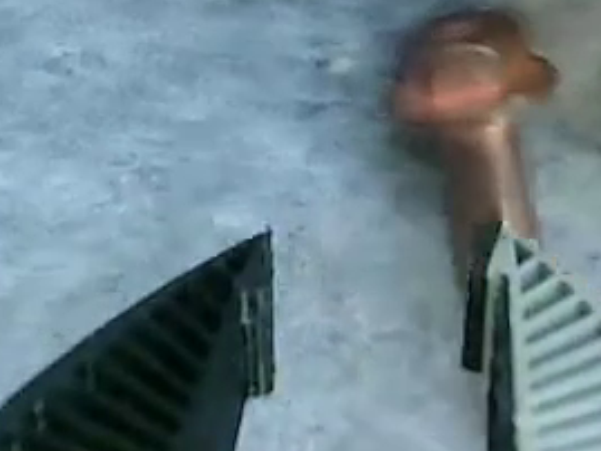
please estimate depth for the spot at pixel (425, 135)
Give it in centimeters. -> About 12.9 centimeters
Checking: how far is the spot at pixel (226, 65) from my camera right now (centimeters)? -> About 12.5 centimeters
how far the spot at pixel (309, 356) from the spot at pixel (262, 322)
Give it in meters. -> About 0.024 meters
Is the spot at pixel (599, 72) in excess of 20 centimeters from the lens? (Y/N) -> N
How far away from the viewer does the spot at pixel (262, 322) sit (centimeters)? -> About 11.7 centimeters
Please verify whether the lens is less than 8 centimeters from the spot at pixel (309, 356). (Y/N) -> N
